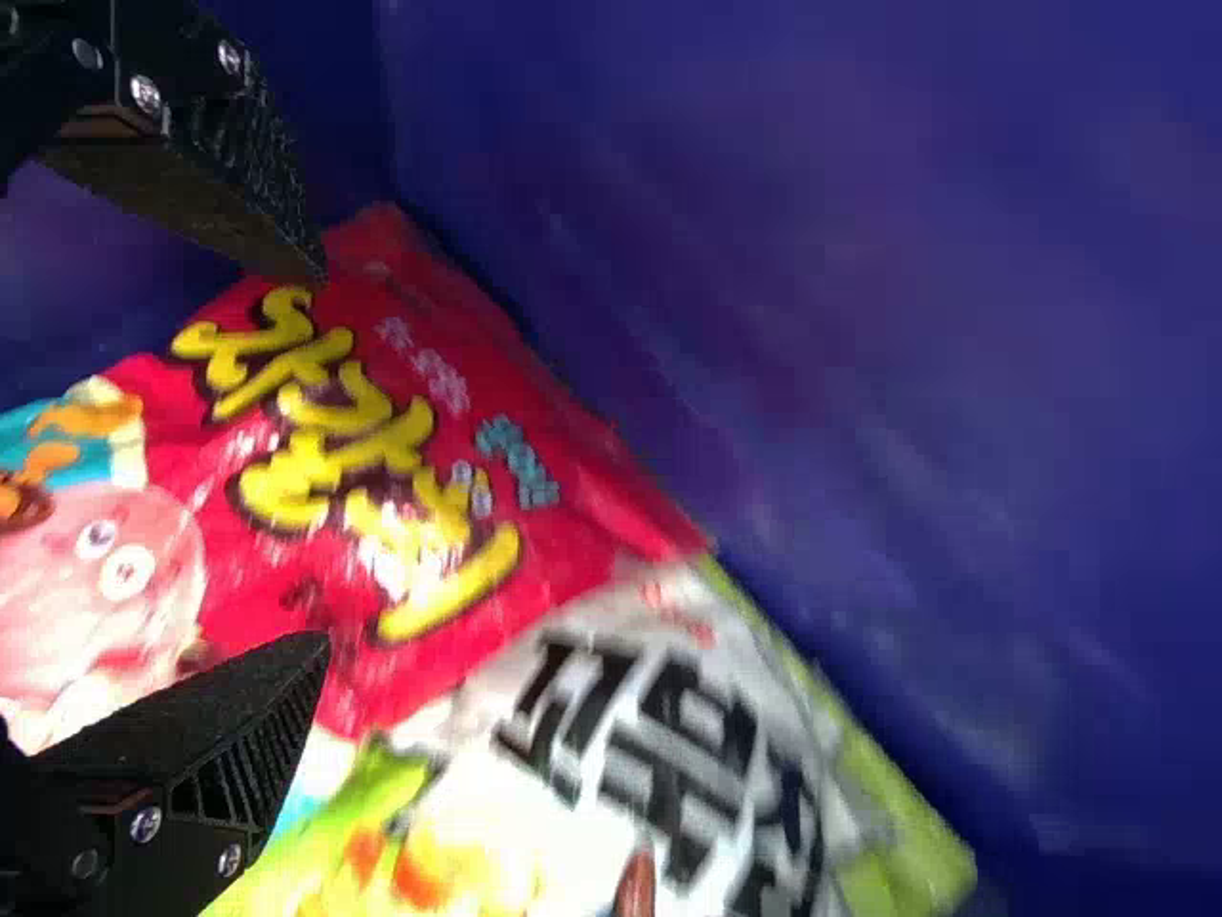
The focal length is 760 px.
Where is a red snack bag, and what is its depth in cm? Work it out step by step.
Location: (396, 488)
Edge pixels: (207, 566), (545, 373)
Span in the image = √((545 − 207)² + (566 − 373)²) = 389 px
Actual span ≈ 12.6 cm
Distance = focal length × actual span ÷ span in the image = 760 × 12.6 ÷ 389 = 24.6 cm
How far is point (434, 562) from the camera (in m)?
0.22
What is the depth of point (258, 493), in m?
0.21
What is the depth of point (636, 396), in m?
0.25
